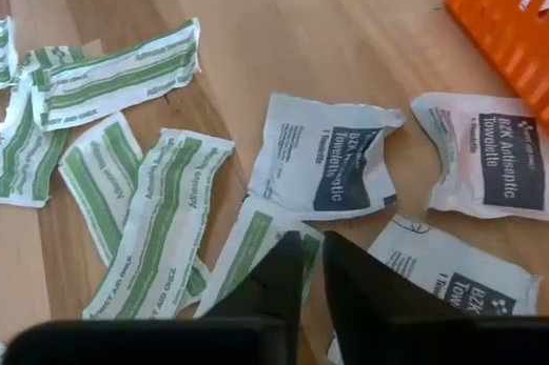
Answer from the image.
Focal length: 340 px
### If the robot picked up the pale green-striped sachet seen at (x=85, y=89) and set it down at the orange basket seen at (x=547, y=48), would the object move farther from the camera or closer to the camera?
Closer.

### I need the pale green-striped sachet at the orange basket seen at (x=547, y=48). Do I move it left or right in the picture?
Right.

